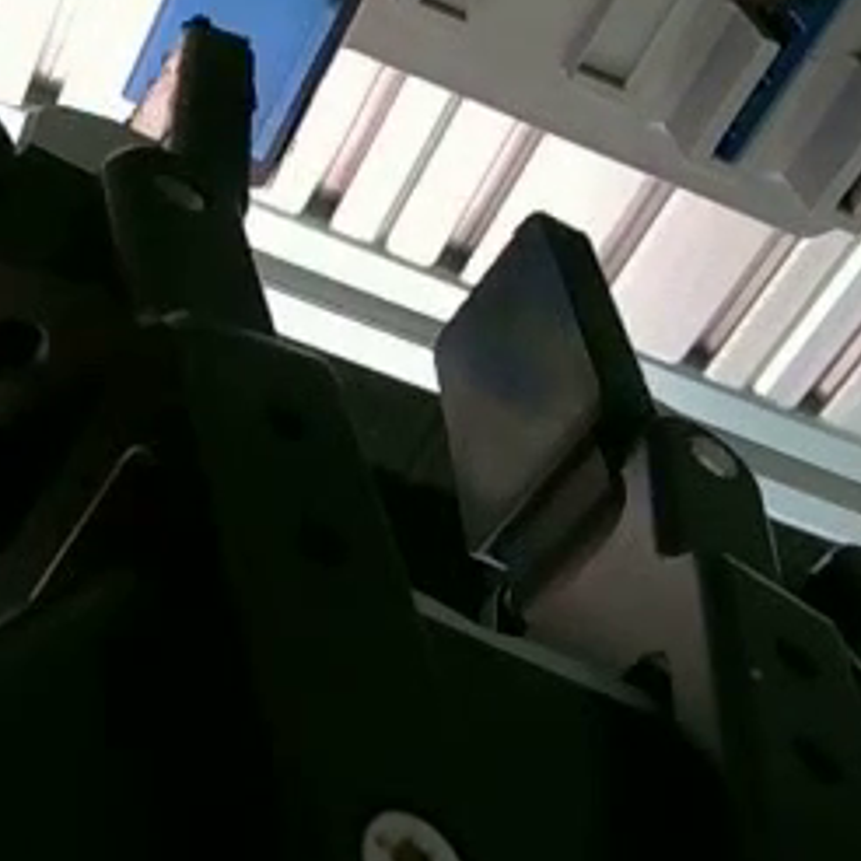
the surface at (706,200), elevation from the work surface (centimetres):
0.0
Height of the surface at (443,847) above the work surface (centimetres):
28.3
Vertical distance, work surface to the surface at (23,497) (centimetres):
24.3
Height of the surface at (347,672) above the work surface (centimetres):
27.4
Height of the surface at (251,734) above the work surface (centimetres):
27.9
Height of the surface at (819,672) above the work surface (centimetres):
25.9
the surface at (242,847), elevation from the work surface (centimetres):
28.3
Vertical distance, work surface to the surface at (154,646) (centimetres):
26.9
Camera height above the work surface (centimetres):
32.5
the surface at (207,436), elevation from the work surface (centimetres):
25.9
